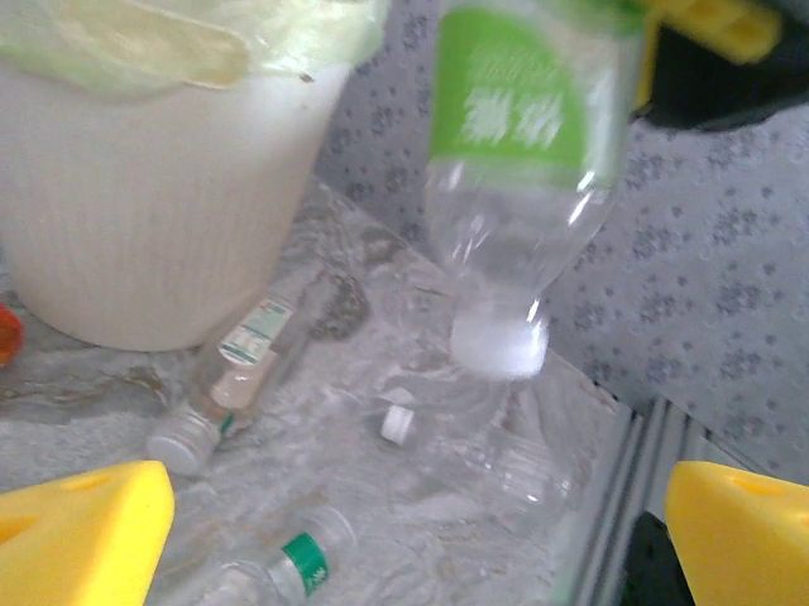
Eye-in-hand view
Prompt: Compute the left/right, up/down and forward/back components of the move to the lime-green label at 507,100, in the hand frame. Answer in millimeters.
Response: Travel 24 mm right, 64 mm up and 75 mm forward.

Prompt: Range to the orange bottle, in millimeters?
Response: That's 336 mm.

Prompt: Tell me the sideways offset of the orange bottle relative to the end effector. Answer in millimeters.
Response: Roughly 279 mm left.

